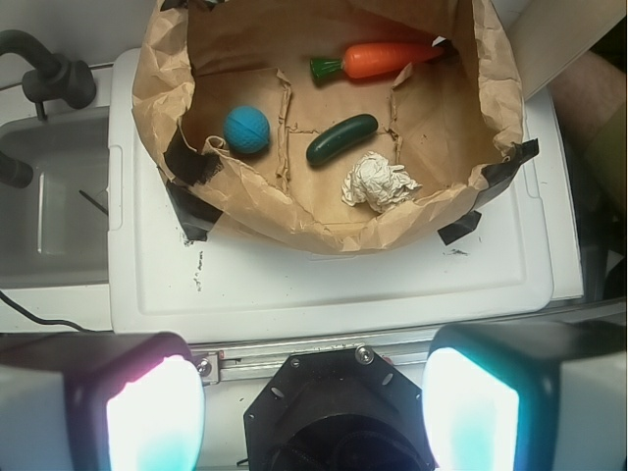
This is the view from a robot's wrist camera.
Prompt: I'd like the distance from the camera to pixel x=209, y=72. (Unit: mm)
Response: Roughly 301 millimeters from the viewpoint.

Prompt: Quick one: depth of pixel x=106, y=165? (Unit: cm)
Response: Around 29 centimeters.

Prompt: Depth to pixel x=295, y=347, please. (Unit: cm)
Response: Its depth is about 27 centimeters.

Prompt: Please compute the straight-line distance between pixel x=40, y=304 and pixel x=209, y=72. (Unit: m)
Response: Best guess: 0.27 meters.

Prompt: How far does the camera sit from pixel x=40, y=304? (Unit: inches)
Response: The depth is 11 inches.

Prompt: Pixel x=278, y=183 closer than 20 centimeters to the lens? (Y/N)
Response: N

